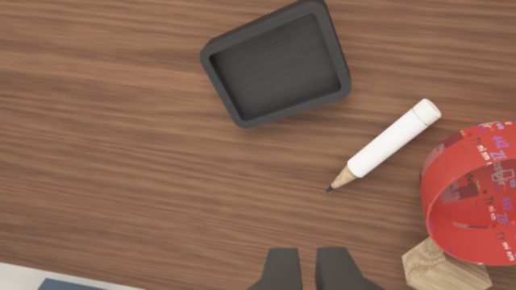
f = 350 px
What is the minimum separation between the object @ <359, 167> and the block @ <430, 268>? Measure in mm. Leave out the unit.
84
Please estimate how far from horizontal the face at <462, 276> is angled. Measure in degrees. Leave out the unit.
0
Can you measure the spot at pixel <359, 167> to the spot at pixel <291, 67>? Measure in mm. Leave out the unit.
80
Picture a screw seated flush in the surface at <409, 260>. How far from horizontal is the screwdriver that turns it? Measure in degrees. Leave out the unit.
0
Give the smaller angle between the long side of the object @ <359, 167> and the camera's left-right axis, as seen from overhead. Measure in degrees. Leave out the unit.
55
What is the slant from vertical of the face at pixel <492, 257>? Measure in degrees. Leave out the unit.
3
